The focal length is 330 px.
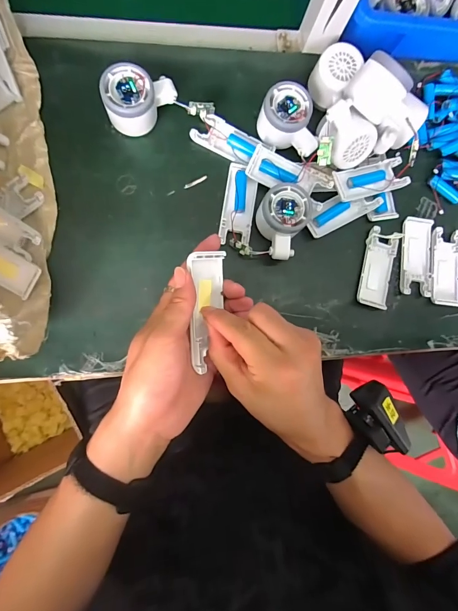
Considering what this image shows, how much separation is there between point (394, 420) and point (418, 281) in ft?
0.744

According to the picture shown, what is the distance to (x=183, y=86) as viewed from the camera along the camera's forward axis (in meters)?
0.417

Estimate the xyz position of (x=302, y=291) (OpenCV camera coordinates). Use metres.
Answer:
(0.096, -0.018, 0.434)

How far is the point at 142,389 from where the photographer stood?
0.789 feet

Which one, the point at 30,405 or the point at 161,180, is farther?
the point at 30,405

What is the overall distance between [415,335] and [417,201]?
18.8cm

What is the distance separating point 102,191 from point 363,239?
1.126ft

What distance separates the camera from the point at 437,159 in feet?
1.562

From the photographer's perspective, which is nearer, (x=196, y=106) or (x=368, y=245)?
(x=196, y=106)

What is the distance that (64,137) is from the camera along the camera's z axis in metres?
0.409

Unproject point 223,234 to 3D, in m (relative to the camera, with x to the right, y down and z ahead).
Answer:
(-0.007, -0.087, 0.415)

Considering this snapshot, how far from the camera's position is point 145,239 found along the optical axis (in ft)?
1.340

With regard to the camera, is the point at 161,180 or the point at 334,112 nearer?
the point at 334,112

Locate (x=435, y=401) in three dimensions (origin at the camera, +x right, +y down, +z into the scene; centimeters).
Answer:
(42.6, 19.8, 69.1)

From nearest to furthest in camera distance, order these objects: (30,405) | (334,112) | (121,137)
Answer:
(334,112) → (121,137) → (30,405)

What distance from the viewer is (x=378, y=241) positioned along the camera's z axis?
1.457ft

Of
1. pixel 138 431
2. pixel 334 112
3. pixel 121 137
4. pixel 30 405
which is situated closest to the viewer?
pixel 138 431

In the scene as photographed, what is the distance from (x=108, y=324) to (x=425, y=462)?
0.986 m

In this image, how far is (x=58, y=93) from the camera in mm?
406

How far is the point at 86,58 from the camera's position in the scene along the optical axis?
411mm

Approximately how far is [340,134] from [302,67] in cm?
14.2

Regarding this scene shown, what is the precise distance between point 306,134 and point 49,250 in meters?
0.343

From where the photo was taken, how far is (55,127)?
0.408m
